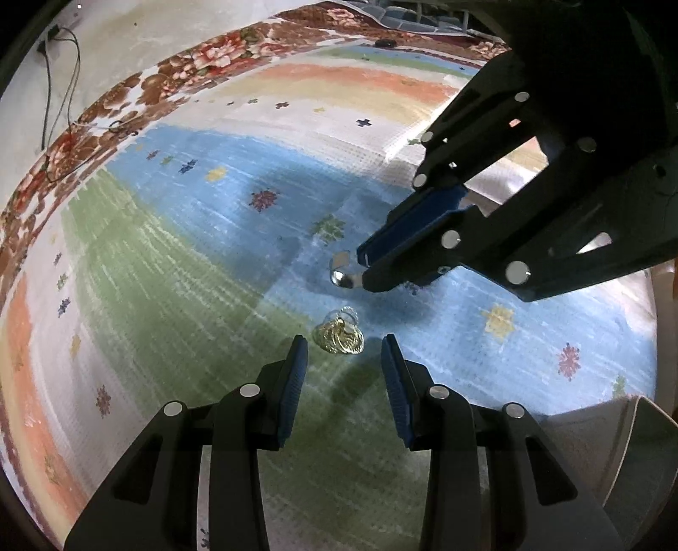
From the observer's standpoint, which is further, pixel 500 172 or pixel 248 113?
pixel 248 113

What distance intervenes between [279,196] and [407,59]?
55.2cm

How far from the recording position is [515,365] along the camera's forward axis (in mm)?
115

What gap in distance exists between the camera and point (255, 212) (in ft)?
0.56

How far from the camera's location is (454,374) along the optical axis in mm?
116

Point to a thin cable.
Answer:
[49,92]

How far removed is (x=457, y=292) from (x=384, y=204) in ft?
0.25

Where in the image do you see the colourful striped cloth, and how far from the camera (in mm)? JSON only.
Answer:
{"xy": [169, 262], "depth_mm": 152}

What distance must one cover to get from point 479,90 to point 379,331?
0.13m

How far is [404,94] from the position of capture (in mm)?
285

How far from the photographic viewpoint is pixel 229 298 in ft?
0.46

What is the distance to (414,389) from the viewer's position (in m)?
0.08

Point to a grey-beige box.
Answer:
[636, 457]

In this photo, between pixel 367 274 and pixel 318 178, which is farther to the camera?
pixel 318 178

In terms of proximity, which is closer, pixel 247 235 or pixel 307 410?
pixel 307 410

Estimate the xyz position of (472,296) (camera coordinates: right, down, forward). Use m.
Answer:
(0.074, 0.010, 0.137)

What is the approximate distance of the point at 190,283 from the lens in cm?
14.4

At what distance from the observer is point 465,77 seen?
1.217ft

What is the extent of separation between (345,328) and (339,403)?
3.8 centimetres

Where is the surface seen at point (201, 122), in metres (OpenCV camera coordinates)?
(-0.196, -0.217, 0.271)
